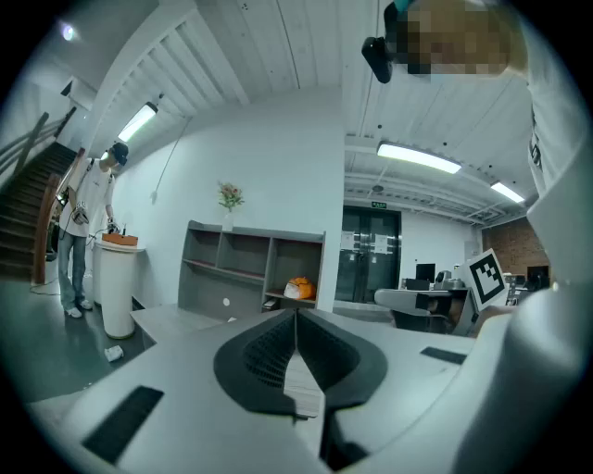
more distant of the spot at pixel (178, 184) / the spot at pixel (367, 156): the spot at pixel (367, 156)
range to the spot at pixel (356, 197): 2.85 m
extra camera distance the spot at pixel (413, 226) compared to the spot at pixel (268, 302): 2.29 m
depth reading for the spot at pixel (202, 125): 1.25 m
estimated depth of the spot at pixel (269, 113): 1.06 m
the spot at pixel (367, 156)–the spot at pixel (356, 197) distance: 1.04 m
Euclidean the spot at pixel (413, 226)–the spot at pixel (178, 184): 4.56 m
